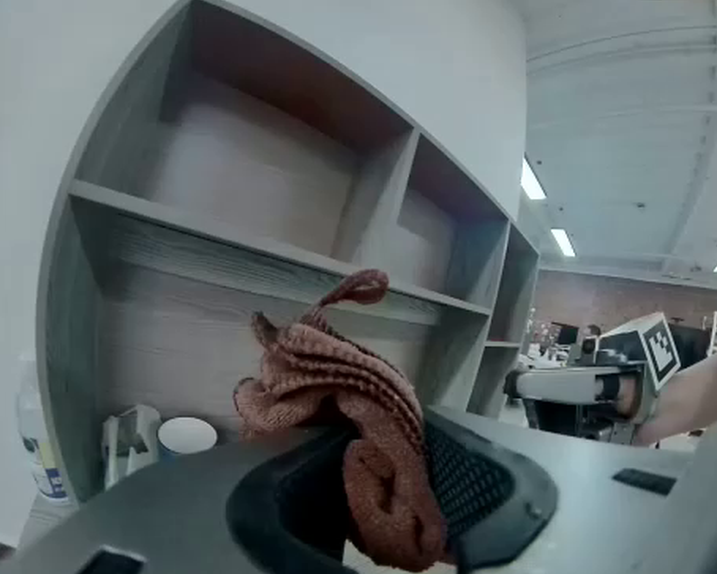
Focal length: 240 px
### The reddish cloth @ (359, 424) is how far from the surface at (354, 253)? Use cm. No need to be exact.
roughly 26 centimeters

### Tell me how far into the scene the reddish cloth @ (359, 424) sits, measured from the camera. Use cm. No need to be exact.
roughly 8 centimeters

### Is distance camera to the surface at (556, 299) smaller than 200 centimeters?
no

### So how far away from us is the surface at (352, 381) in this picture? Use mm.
roughly 83 millimeters

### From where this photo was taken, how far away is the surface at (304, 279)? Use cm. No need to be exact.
roughly 36 centimeters

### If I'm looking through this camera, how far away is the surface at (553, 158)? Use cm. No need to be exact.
roughly 191 centimeters

